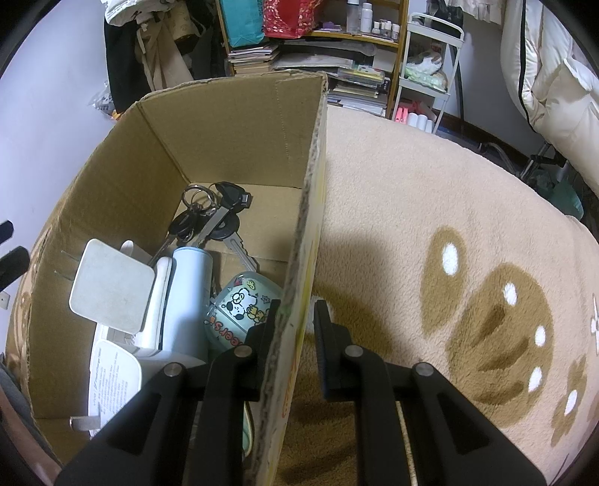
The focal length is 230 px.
Query: Could you estimate how far the surface at (x=396, y=132) is from the camera (cm)?
Result: 25.3
Query: Estimate depth: the small case located at (x=243, y=307). Answer in cm.
Result: 13.4
Query: Does the surface at (x=440, y=254) fall at a range of less than 30 cm from the camera? True or false?
Result: true
Query: How far back from the lens is the cardboard box located at (x=240, y=123) (cm)?
Result: 14.2
Query: I want to know how far the surface at (x=279, y=252) is from the camera. Answer in cm.
Result: 17.5
Query: Compared with the surface at (x=267, y=185), is the surface at (x=180, y=79) farther from the camera? True or false?
Result: true
Query: Distance of the surface at (x=365, y=268) from the lens (cm)?
Result: 17.1
